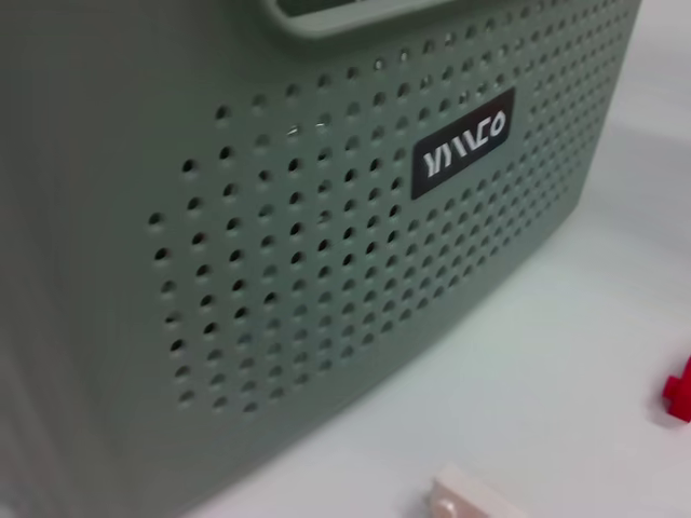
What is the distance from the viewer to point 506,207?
27.7 cm

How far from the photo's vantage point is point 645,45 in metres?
0.644

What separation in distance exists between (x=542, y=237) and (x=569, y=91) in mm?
87

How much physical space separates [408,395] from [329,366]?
0.056 meters

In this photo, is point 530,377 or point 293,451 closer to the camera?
point 293,451

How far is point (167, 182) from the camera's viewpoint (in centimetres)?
14.9

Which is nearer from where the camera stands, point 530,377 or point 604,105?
point 530,377

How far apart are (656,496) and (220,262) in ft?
0.589

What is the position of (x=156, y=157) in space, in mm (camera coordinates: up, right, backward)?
(23, -40, -144)

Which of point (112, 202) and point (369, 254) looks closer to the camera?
point (112, 202)

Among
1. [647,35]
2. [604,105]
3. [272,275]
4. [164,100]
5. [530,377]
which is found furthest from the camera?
[647,35]

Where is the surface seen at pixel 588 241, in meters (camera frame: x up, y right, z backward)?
(0.012, 0.139, -0.369)

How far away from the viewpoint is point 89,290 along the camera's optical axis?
149mm

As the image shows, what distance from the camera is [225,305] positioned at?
181 millimetres

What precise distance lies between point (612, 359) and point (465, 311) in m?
0.067

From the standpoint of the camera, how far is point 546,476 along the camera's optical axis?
0.798ft

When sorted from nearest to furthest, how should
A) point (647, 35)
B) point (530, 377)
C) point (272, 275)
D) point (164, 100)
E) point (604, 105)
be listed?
point (164, 100) → point (272, 275) → point (530, 377) → point (604, 105) → point (647, 35)

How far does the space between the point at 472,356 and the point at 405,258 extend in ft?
0.271

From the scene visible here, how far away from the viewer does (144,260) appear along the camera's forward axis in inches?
6.10

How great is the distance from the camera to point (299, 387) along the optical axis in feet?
0.738

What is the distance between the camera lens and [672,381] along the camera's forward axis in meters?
0.268

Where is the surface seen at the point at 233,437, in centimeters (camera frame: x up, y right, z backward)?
(-5.6, -3.4, -21.3)

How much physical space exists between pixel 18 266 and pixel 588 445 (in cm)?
21.2
